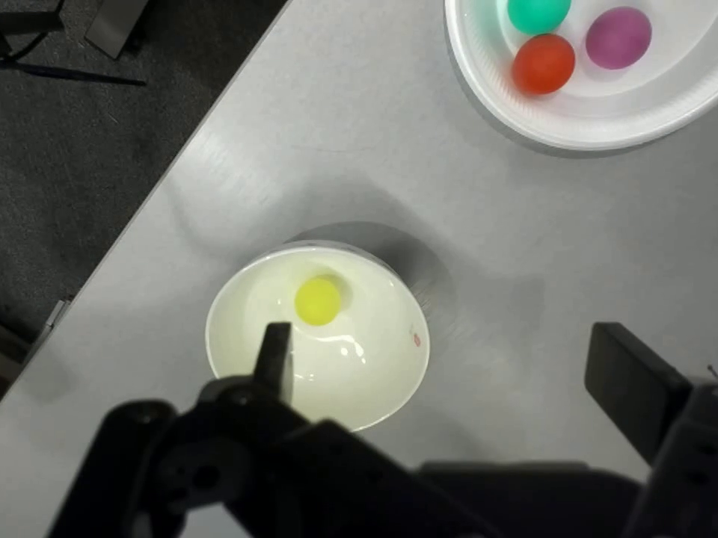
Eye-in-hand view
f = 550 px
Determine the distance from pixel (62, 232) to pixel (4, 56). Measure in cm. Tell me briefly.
It comes to 94.6 cm.
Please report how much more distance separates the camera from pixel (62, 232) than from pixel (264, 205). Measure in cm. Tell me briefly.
Approximately 82.0 cm.
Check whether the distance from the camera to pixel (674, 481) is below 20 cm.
Yes
